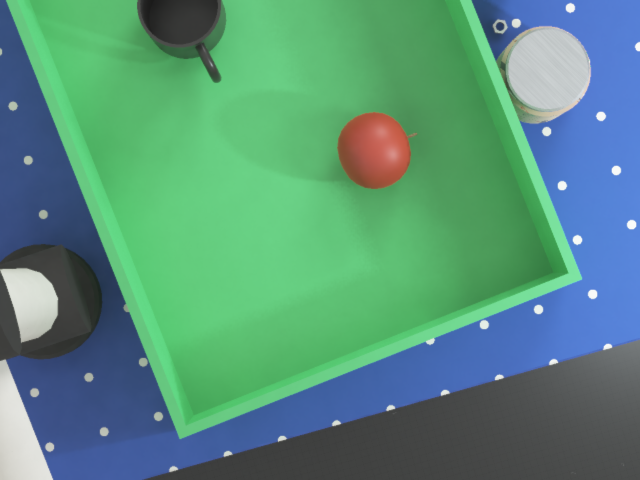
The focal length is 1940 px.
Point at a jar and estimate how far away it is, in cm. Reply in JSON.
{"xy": [544, 73], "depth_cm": 179.2}
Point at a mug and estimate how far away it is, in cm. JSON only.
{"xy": [185, 28], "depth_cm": 190.5}
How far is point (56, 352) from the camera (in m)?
1.87
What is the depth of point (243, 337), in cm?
190.6
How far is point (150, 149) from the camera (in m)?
1.91
